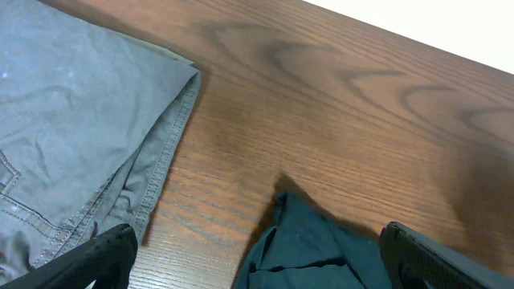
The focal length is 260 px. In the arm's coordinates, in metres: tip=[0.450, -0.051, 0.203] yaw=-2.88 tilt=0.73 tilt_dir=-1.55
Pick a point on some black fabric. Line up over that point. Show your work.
Black fabric: pixel (307, 254)
Going straight down, the gripper lands at: (218, 218)
Gap right in the image ≈ 0.104 m
Gap up in the image ≈ -0.039 m
Image right, in the arm's axes = (cos(yaw), sin(yaw)) = (cos(-2.88), sin(-2.88)) = (-0.966, -0.259)
Image up, in the arm's axes = (-sin(yaw), cos(yaw)) = (0.259, -0.966)
Move = gap right × image right + gap up × image up = 0.104 × (-0.966, -0.259) + (-0.039) × (0.259, -0.966) = (-0.111, 0.011) m
New position = tip + move = (0.450, -0.051) + (-0.111, 0.011) = (0.339, -0.040) m
Distance to move = √((-0.111)² + 0.011²) = 0.112 m
Lined up before the move (within 0.02 m)? 0.112 ≥ 0.02, so no
